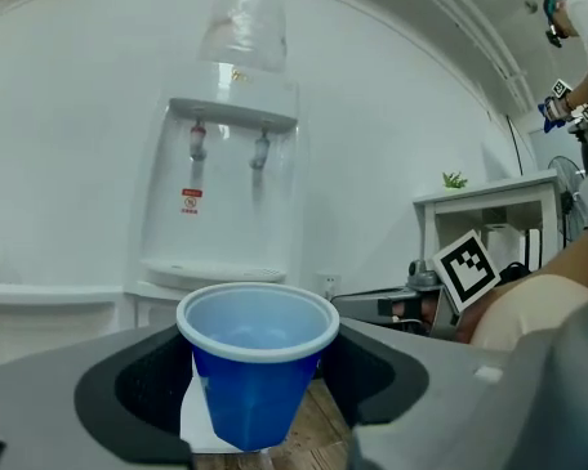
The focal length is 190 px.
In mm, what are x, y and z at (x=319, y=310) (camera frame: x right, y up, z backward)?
(15, -43, -109)

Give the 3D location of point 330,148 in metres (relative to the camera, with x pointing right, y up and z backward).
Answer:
(0.149, 0.329, -0.712)

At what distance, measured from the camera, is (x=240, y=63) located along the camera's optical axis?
35.5 cm

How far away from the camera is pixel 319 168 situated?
0.691 m

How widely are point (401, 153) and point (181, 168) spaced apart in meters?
0.961

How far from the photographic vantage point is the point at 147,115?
0.434 meters

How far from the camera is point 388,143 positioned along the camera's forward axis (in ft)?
2.734

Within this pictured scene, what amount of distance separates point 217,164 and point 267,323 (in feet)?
0.983

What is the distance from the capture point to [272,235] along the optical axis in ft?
1.148

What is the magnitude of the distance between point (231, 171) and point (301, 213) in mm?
148

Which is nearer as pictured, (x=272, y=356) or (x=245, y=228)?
(x=272, y=356)

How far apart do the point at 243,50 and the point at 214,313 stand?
552 millimetres

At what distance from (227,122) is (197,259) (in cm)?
26.3

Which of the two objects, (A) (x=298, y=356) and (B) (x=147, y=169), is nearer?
(A) (x=298, y=356)

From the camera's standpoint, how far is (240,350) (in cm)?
6.4

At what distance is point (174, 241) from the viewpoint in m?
0.286

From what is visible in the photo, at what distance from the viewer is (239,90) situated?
296 millimetres

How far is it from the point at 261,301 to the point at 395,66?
152.1 cm

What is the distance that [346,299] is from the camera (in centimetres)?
23.5

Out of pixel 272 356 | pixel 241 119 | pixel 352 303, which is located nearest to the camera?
pixel 272 356

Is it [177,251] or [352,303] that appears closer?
[352,303]

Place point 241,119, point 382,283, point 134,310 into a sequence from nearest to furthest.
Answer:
point 134,310 < point 241,119 < point 382,283

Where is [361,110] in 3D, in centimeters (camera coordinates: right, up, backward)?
(32.8, 56.0, -78.7)
